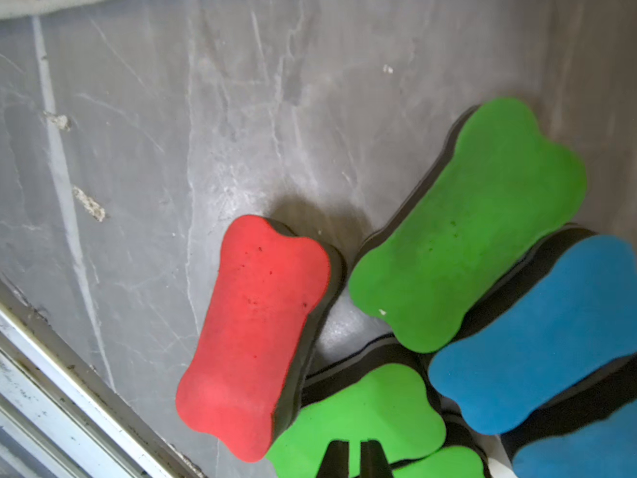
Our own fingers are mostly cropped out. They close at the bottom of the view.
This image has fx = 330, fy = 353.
### how far left or right do the fingers have to go to be in line with the green eraser located at [500, 191]
Give it in inches. Answer in JSON. Count left as positive.
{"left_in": -1.7}

### The distance from the gripper fingertips to the red eraser located at [278, 281] is what in inches? Answer in JSON.
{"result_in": 2.1}

